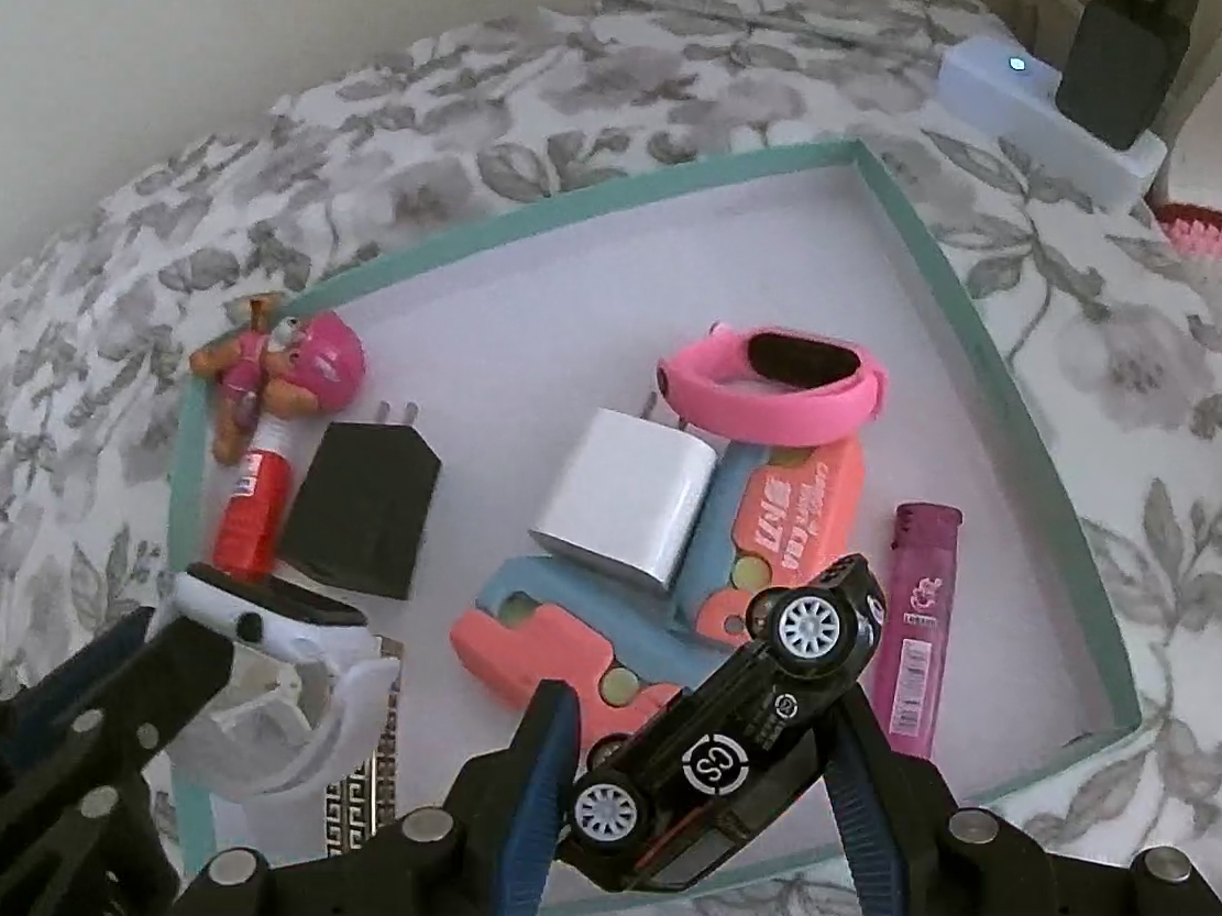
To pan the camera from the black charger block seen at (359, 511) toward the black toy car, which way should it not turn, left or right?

Left

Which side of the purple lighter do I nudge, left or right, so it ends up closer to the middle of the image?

Right

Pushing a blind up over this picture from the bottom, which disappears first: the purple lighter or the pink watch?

The purple lighter

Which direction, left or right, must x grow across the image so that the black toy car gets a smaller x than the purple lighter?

Right

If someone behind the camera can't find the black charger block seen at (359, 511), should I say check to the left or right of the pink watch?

Left

